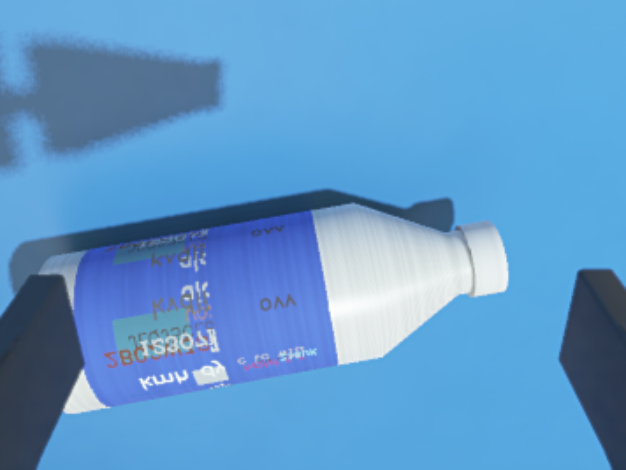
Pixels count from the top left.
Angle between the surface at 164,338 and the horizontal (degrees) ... 35
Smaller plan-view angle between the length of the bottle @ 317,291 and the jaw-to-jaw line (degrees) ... 6
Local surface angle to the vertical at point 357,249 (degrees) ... 19
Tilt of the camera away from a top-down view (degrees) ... 45
